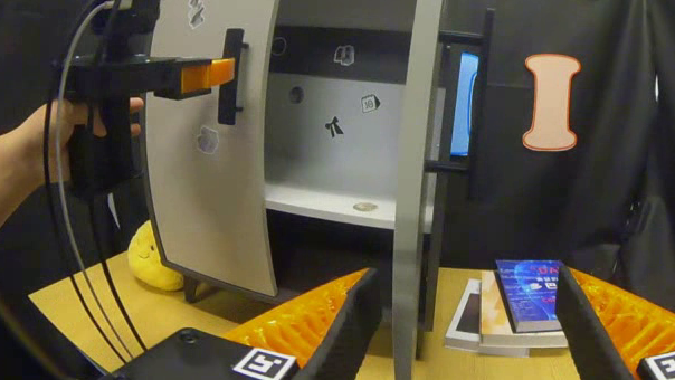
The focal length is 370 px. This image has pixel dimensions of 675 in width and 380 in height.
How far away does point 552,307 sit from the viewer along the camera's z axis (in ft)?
1.30

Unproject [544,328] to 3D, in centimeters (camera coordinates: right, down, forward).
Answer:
(24.3, 22.0, 38.2)

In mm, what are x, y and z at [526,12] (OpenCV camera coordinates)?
(374, -418, 578)

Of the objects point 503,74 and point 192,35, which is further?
point 503,74

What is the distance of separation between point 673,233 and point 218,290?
965 millimetres

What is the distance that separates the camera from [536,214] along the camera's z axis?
71.8cm

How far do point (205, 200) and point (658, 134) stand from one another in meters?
0.90

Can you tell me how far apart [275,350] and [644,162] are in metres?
0.89

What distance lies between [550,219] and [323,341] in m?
0.78

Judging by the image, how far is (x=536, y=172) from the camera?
0.69m

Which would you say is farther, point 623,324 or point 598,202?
point 598,202

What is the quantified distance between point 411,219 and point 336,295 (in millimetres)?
82

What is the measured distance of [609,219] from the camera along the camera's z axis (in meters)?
0.69

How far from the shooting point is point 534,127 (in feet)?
2.13

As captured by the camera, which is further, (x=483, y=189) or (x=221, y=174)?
(x=483, y=189)

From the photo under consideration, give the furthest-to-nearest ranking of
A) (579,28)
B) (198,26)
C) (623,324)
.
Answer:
1. (579,28)
2. (198,26)
3. (623,324)

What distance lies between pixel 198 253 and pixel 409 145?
16.11 inches

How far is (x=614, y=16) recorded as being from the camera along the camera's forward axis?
539 mm

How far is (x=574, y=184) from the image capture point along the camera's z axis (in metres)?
0.68

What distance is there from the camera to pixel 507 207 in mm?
719

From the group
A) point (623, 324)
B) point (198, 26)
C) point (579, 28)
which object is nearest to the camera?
point (623, 324)

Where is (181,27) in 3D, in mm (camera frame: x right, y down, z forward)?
(-227, -215, 398)

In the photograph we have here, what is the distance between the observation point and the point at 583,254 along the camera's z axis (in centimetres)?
73.6
